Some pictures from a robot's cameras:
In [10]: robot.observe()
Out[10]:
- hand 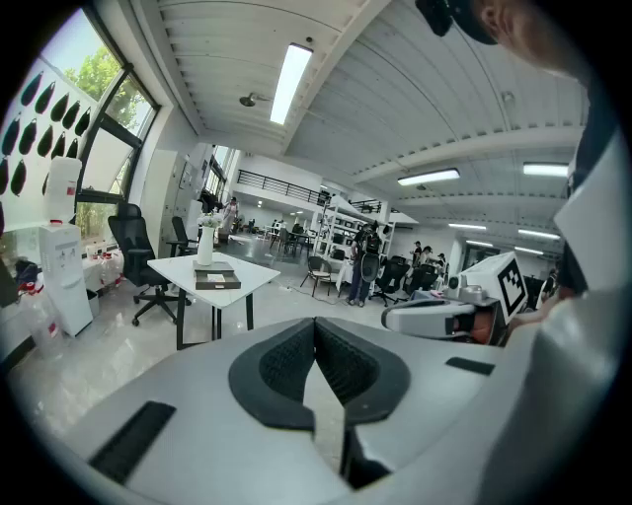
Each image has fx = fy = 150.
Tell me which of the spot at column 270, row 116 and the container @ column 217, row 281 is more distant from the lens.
the spot at column 270, row 116
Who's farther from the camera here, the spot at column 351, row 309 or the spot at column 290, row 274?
the spot at column 290, row 274
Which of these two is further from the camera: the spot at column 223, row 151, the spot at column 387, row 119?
the spot at column 223, row 151
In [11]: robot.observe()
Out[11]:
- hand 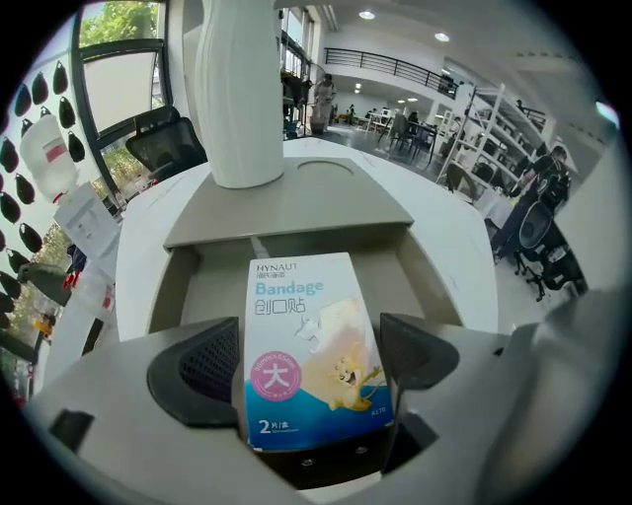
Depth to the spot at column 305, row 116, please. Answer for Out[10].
~1.85 metres
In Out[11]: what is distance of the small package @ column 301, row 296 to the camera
~0.11 metres
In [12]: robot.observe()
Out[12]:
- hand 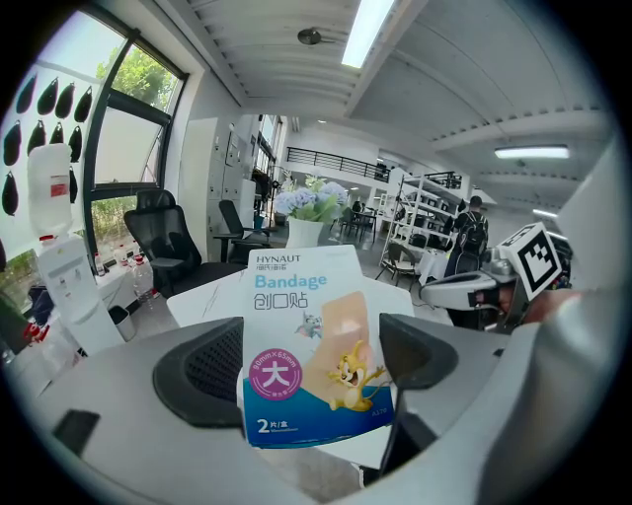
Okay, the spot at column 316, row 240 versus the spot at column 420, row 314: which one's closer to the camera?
the spot at column 316, row 240
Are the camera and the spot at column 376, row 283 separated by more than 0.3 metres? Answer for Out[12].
yes
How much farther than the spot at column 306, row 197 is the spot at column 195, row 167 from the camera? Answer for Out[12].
~0.95 metres
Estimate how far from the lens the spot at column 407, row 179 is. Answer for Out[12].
~2.41 metres
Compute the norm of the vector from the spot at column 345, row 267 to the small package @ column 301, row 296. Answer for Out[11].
~0.05 metres
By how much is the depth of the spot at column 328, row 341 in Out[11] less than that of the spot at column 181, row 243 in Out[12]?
0.88 metres
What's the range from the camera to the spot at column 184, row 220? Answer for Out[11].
~0.12 metres
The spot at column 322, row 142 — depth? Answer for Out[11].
~0.52 metres
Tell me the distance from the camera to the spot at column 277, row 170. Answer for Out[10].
~4.80 metres
